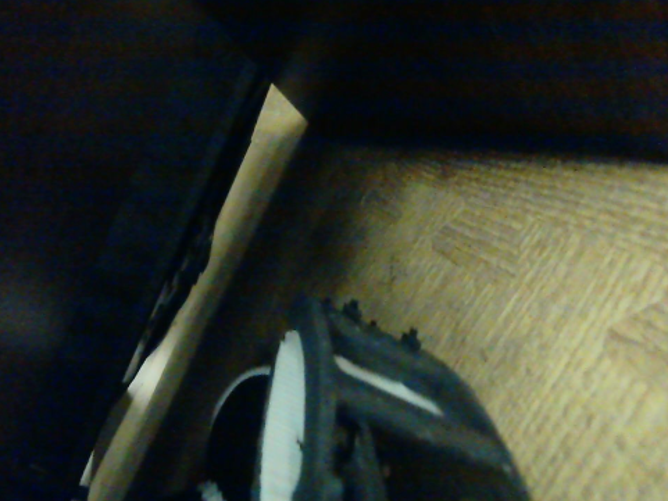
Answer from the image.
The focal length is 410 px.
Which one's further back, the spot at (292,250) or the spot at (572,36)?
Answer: spot at (292,250)
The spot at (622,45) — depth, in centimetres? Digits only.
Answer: 6.9
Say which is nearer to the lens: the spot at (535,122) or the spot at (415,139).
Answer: spot at (535,122)
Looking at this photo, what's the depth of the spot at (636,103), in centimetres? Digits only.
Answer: 7.8
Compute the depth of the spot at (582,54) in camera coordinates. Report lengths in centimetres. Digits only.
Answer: 7.5
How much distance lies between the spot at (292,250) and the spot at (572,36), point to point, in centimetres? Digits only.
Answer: 14.9
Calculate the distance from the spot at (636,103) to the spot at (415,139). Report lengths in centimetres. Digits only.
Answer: 8.1
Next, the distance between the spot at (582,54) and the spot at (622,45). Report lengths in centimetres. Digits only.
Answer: 0.7
